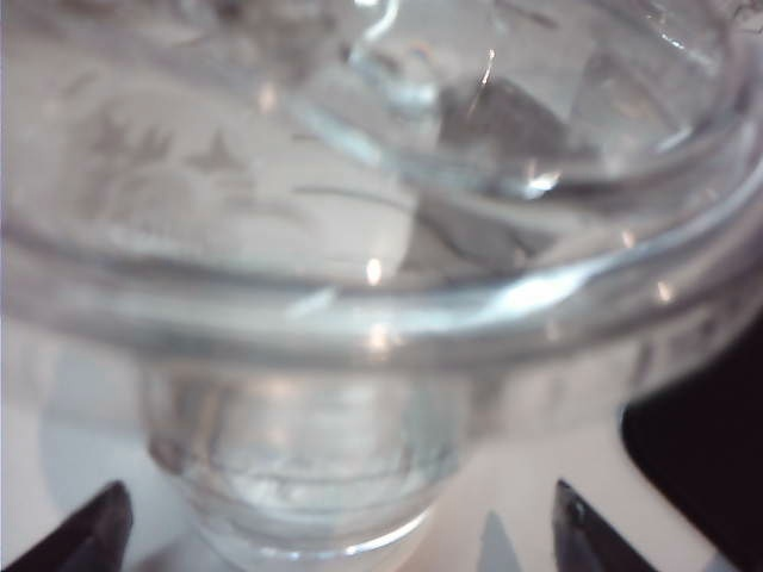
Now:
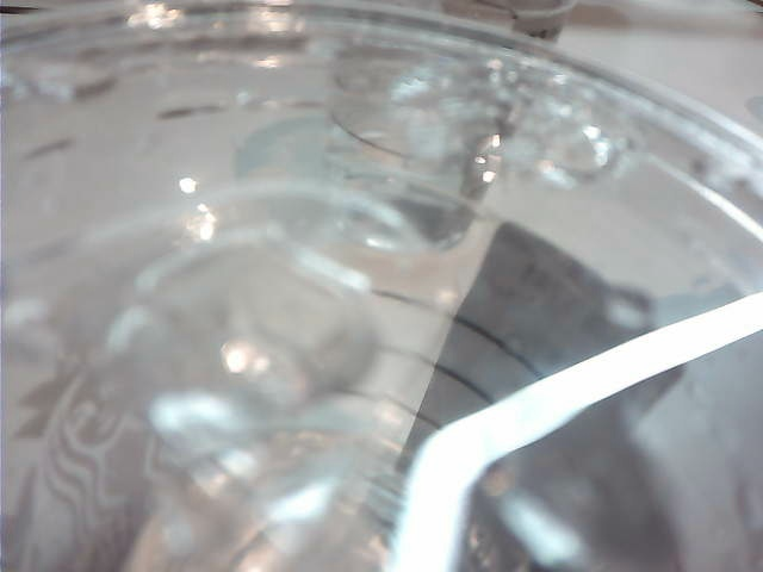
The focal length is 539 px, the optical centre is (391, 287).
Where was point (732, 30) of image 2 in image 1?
out of view
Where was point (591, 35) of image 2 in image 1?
out of view
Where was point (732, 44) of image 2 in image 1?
out of view
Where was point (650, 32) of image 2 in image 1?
out of view
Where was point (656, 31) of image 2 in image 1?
out of view
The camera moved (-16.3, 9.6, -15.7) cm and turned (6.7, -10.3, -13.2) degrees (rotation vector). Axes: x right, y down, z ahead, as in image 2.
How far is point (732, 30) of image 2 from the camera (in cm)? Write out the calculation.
Same point in image 1: out of view, so can't triangulate
Estimated depth ~ 68.0 cm
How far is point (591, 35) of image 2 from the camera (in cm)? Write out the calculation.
Same point in image 1: out of view, so can't triangulate
Estimated depth ~ 53.2 cm
